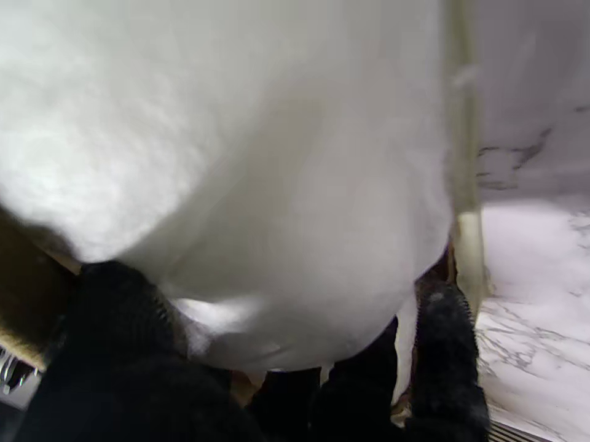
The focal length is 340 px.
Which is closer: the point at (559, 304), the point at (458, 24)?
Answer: the point at (458, 24)
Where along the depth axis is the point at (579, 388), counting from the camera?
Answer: approximately 260mm
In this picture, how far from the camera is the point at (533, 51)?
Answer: approximately 103mm
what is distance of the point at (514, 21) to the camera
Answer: approximately 99mm
